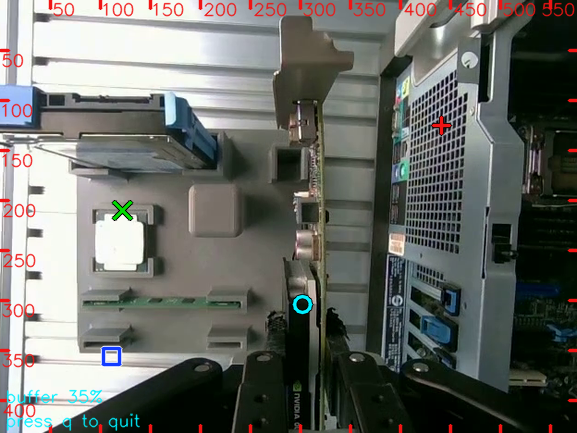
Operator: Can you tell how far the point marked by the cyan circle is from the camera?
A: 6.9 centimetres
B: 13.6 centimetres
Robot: B
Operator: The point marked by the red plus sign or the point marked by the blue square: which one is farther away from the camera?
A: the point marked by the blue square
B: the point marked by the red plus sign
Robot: A
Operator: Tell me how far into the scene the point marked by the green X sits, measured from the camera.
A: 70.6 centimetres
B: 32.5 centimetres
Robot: B
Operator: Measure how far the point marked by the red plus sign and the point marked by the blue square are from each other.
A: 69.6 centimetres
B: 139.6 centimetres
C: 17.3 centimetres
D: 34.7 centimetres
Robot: D
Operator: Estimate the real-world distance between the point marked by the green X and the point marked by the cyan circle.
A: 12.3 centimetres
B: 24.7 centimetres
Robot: B
